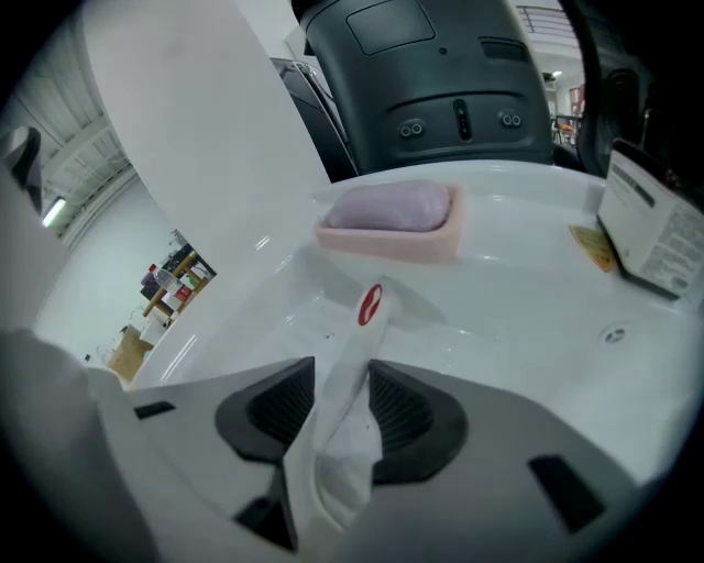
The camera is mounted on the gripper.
<question>how far pixel (211, 186) from pixel (255, 192)
Report lengths in cm.</question>
<answer>5.6 centimeters</answer>
<question>Using depth, how far is pixel (242, 147) from pixel (282, 133) in cm?</question>
<answer>6.8 centimeters</answer>
<question>What's the length of the vector from pixel (355, 221) to pixel (337, 245) in cm?</question>
<answer>2.5 centimeters</answer>
<question>Pixel (454, 238) and pixel (355, 221): which one is nearer to the camera?</question>
<answer>pixel (454, 238)</answer>
<question>Which is the closer of the two, pixel (337, 245) or pixel (255, 192)?</question>
<answer>pixel (337, 245)</answer>
<question>Depth reading at pixel (242, 147) in cm?</question>
<answer>15.6 centimeters</answer>
<question>Please identify which of pixel (282, 133) and pixel (211, 186) is nearest the camera.</question>
<answer>pixel (211, 186)</answer>
